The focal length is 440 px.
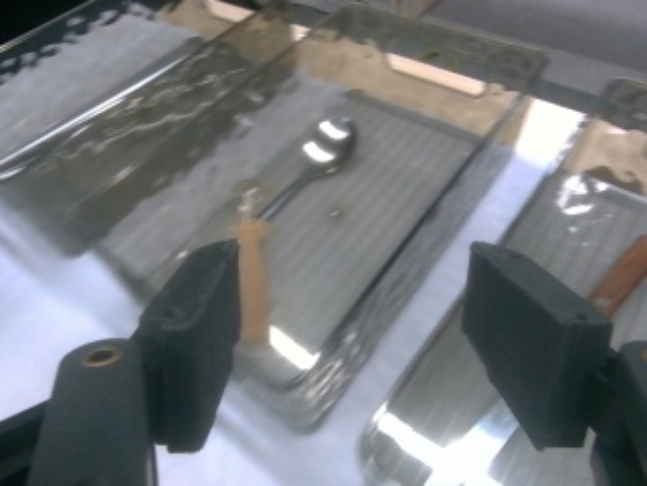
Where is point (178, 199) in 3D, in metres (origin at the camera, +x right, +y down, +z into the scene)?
(-0.092, -0.028, 0.279)

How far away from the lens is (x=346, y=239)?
292mm

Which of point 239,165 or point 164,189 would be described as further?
point 239,165

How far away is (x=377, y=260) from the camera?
0.918 ft

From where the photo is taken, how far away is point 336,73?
1.190 ft

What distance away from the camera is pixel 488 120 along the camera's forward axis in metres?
0.33

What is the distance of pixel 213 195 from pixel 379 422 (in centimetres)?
20.4

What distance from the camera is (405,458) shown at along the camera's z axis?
20.9cm

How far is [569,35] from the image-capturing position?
5.300 feet

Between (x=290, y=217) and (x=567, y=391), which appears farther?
(x=290, y=217)

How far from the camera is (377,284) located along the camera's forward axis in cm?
18.6

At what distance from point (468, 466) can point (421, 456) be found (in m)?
0.02

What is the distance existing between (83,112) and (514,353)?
432 mm

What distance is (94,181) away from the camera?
0.28 m

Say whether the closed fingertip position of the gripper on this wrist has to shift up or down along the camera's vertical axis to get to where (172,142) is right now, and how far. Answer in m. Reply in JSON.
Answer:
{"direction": "up", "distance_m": 0.065}

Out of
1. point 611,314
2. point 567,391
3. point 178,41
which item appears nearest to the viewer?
point 567,391

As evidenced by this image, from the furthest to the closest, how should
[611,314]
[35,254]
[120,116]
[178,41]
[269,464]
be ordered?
[178,41], [35,254], [120,116], [611,314], [269,464]

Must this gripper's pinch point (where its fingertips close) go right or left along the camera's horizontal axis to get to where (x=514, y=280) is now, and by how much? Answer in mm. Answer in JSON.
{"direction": "right", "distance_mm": 29}

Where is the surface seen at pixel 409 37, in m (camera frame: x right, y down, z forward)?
(0.063, -0.151, 0.323)

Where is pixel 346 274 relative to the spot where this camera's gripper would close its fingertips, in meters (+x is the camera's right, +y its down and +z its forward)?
(0.008, 0.013, 0.163)

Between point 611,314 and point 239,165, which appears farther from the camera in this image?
point 239,165

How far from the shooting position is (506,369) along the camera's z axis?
86mm

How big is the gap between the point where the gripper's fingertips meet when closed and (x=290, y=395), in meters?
0.08

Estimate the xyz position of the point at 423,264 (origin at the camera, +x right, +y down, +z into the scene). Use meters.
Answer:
(0.055, 0.012, 0.244)

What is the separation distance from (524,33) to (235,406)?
1839mm

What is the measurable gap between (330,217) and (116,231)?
136 mm

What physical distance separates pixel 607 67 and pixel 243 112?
1.63 meters
